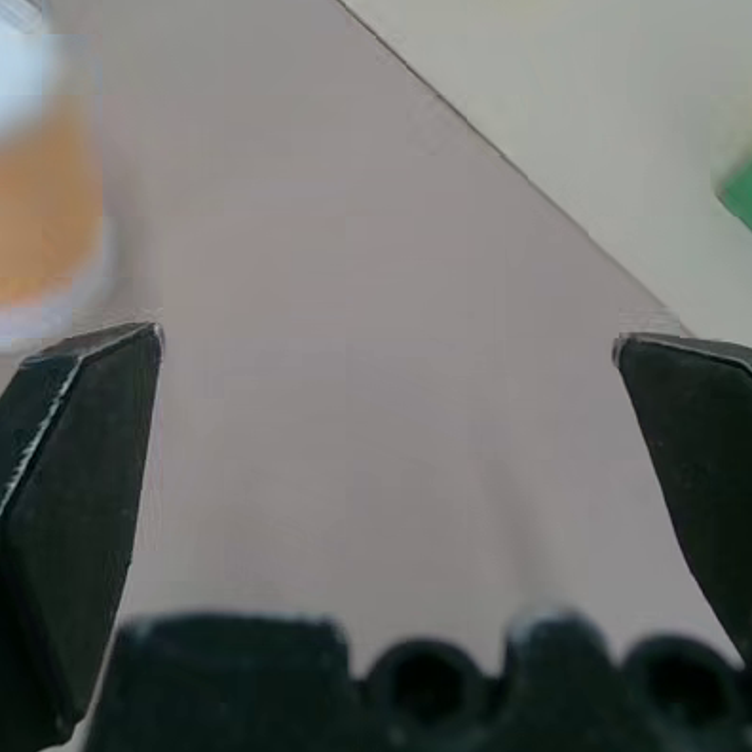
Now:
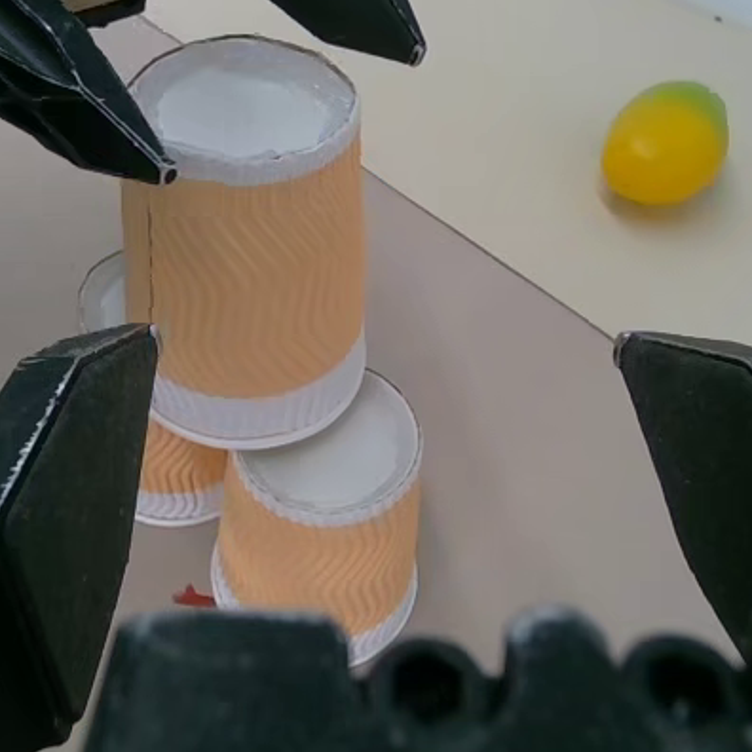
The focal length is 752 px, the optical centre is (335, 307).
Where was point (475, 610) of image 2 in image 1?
[186, 318]
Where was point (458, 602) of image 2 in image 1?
[169, 309]
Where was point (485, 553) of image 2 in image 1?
[210, 265]
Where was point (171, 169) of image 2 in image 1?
moved
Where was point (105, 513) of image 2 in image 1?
on the gripper
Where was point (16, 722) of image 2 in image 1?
on the gripper
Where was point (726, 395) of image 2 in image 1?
on the gripper
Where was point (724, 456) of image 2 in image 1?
on the gripper
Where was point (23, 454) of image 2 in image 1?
on the gripper
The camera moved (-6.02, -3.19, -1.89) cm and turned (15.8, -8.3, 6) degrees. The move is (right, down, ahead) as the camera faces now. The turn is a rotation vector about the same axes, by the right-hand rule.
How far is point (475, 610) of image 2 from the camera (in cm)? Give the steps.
Same point in image 1: (186, 318)
Lens distortion: small
With the camera's turn undone = (186, 318) rotated by (-15.8, 8.3, -6) degrees = (306, 540)
Parallax in x = 306 - 475 = -169 px
Pixels from centre = 306 - 335 = -29 px
Depth = (focal length · move right - pixels from centre · move ahead) / parallax = (752 · (-6.02) - (-29) · (-1.89)) / (-169) = (-4527.04 - 54.81) / (-169) = -4581.85 / (-169) = 27.1 cm
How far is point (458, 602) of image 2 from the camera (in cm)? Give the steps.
Same point in image 1: (169, 309)
Lens distortion: small
With the camera's turn undone = (169, 309) rotated by (-15.8, 8.3, -6) degrees = (289, 532)
Parallax in x = 289 - 458 = -169 px
Pixels from centre = 289 - 335 = -46 px
Depth = (focal length · move right - pixels from centre · move ahead) / parallax = (752 · (-6.02) - (-46) · (-1.89)) / (-169) = (-4527.04 - 86.94) / (-169) = -4613.98 / (-169) = 27.3 cm
